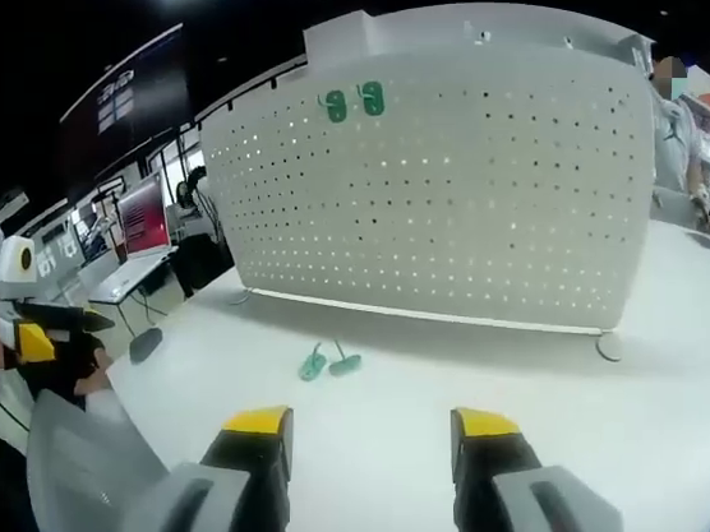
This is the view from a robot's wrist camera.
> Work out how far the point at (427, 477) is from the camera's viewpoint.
18.3 centimeters
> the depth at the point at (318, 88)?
29.9 centimeters
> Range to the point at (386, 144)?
30.3 centimeters
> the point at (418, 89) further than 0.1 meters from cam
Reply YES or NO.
YES
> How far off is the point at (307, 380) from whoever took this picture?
32.5 centimeters
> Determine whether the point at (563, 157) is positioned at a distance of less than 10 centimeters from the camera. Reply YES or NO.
NO
